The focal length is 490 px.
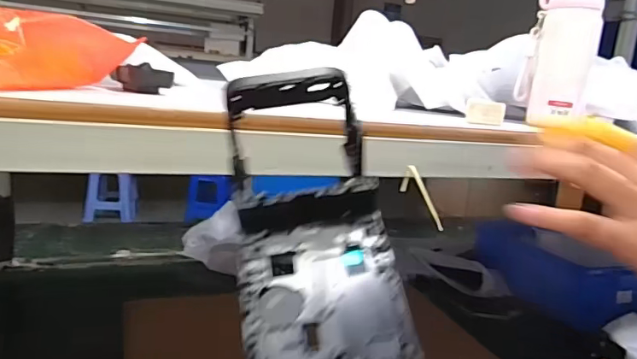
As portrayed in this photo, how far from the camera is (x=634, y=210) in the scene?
24.8cm

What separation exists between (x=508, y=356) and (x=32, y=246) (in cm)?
123.3

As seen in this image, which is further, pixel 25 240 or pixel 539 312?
pixel 25 240

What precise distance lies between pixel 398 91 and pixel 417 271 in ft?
2.319

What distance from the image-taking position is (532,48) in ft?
2.316

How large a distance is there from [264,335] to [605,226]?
172 millimetres

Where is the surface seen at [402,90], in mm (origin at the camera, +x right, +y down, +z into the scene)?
(135, -143, 789)

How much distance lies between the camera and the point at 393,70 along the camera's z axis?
0.788 metres

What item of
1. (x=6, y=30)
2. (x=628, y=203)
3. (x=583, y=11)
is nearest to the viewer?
(x=628, y=203)

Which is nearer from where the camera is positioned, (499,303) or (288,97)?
(288,97)

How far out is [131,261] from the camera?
50.30 inches

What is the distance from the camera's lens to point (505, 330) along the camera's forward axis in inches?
47.49

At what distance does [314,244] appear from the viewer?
25.5 centimetres

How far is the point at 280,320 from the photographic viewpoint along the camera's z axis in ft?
0.747

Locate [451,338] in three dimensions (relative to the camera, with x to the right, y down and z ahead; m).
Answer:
(0.260, 0.312, 0.961)

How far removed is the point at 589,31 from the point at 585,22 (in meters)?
0.013

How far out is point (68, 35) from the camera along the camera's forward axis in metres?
0.487

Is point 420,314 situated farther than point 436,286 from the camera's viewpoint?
No

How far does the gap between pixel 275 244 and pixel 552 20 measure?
0.605 metres

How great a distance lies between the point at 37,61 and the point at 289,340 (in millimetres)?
409

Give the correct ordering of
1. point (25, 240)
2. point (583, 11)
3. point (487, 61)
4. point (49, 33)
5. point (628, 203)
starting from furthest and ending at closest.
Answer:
point (25, 240)
point (487, 61)
point (583, 11)
point (49, 33)
point (628, 203)

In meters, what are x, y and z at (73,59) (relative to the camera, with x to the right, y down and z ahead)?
(-0.251, -0.123, 0.503)

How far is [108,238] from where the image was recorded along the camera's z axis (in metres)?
1.401
